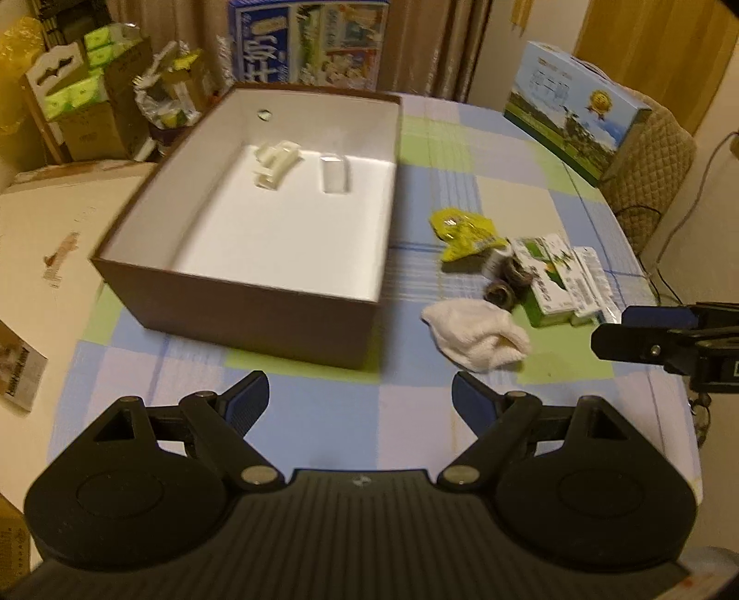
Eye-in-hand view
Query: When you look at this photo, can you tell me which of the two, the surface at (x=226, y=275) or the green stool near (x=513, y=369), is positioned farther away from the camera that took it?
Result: I can't answer that: there isn't a green stool in the photo.
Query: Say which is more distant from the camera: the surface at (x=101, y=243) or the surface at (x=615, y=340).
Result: The more distant is the surface at (x=101, y=243).
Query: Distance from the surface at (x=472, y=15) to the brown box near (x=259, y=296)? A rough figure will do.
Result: Around 151 centimeters, point to point.
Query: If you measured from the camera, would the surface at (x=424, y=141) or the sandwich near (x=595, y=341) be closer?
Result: I don't see the sandwich anywhere in the frame.
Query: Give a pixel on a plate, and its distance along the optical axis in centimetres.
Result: I can't find the plate in this picture.
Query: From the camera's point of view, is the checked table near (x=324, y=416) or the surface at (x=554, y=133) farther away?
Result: The surface at (x=554, y=133) lies farther out.
